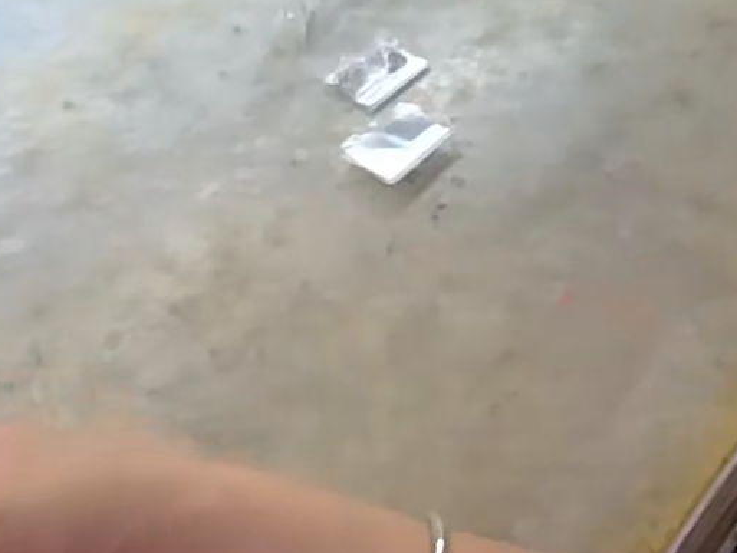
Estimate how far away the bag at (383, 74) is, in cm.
53.6
